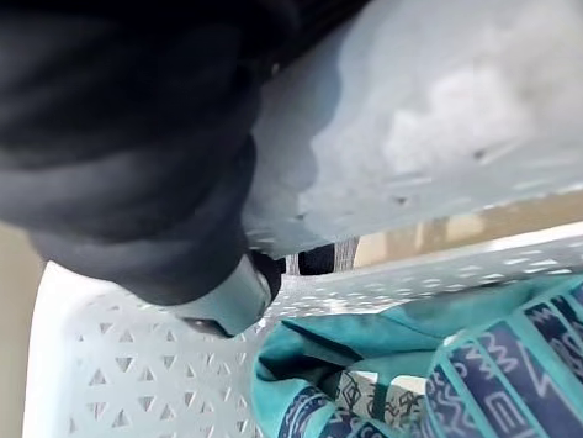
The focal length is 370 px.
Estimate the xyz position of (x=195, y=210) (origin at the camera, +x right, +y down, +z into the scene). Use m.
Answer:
(-0.016, -0.001, 0.064)

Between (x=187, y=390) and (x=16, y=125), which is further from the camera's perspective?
(x=187, y=390)

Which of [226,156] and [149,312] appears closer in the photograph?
[226,156]

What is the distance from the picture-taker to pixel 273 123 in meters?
0.074

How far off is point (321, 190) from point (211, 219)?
25mm

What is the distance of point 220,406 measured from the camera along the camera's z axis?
178mm

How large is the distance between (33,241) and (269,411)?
0.148 m

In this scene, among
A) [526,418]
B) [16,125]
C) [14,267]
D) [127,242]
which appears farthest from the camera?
[14,267]

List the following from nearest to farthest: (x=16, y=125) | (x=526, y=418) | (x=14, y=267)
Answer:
1. (x=16, y=125)
2. (x=526, y=418)
3. (x=14, y=267)

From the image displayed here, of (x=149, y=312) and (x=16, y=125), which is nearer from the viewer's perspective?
(x=16, y=125)

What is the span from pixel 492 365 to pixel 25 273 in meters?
0.180

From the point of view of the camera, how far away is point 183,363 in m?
0.169

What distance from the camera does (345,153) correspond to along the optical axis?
0.071 m

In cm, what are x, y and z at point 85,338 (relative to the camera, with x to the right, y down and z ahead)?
(-7.5, 4.4, 14.0)

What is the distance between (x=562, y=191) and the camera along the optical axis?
6.6 cm

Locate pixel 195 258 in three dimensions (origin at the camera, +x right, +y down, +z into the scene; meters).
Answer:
(-0.018, 0.008, 0.072)

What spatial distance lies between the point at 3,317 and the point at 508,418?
18.5 cm

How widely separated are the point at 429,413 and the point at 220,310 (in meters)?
0.086

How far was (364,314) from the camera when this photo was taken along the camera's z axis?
183 mm

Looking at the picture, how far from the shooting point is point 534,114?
5.4 cm

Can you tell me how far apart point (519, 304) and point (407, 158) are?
0.101 meters

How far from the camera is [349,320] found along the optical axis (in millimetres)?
185

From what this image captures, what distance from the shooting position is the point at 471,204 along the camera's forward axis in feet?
0.238
